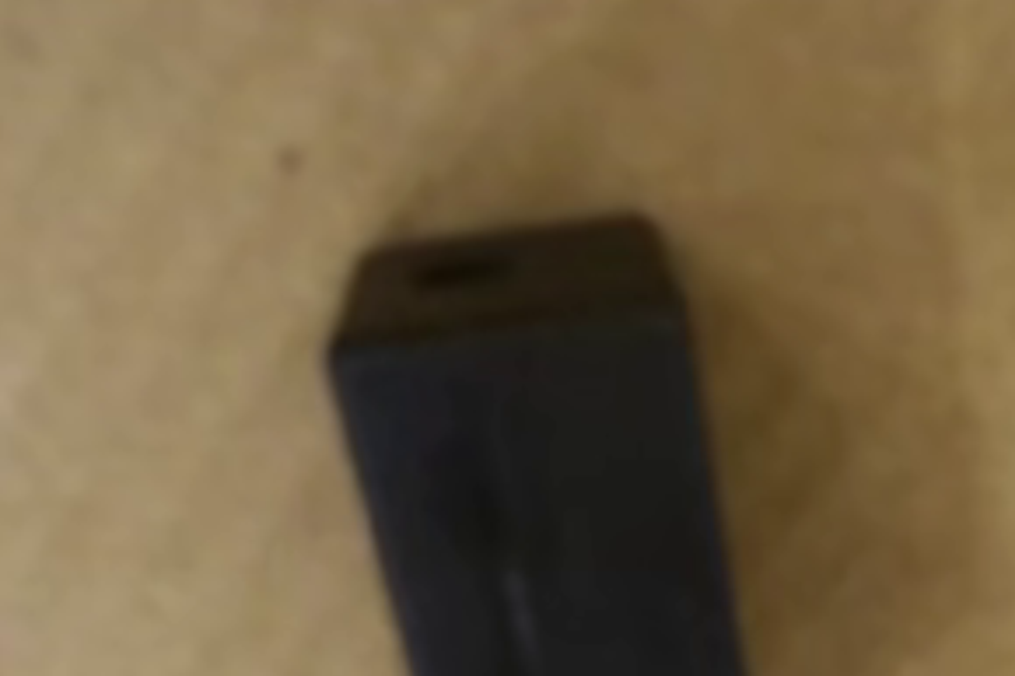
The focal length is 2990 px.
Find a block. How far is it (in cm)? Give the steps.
Position in the image: (561, 618)
Opposite edges: (404, 650), (732, 595)
Apparent size = √((732 - 404)² + (650 - 595)²) = 333 px
Physical size ≈ 1.6 cm
Distance = focal length · physical size / apparent size = 2990 · 1.6 / 333 = 14.4 cm
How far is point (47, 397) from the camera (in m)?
0.16
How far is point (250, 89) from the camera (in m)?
0.16
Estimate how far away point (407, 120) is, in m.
0.16
